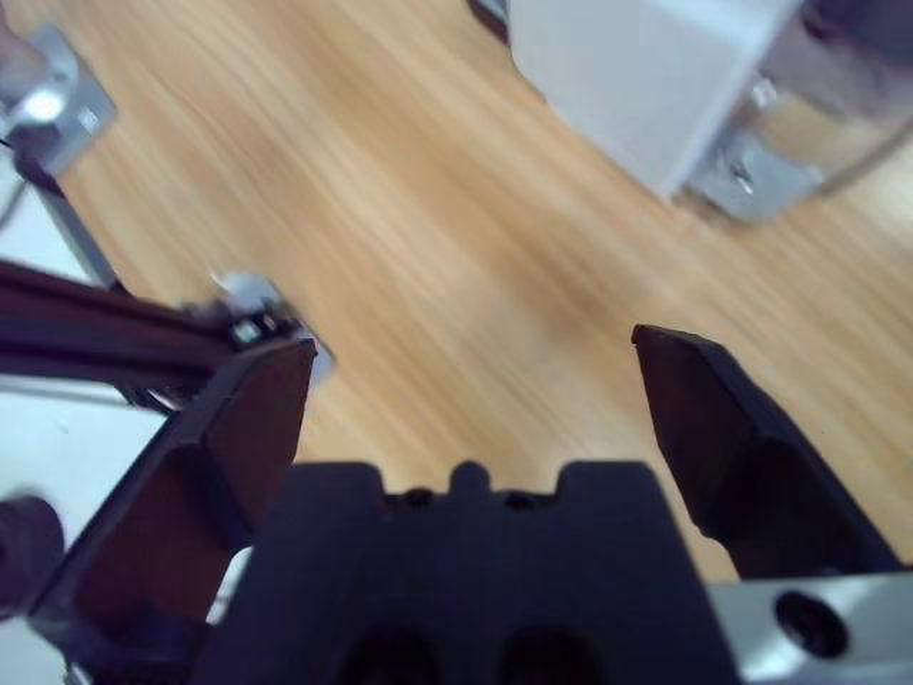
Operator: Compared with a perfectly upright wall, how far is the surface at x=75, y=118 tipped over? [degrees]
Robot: 84 degrees
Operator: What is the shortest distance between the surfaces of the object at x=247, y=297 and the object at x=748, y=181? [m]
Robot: 0.288 metres
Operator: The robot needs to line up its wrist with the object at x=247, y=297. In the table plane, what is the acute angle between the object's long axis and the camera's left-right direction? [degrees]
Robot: 40 degrees
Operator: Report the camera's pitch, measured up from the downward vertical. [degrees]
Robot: 15 degrees
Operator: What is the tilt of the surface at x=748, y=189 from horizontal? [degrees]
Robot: 90 degrees
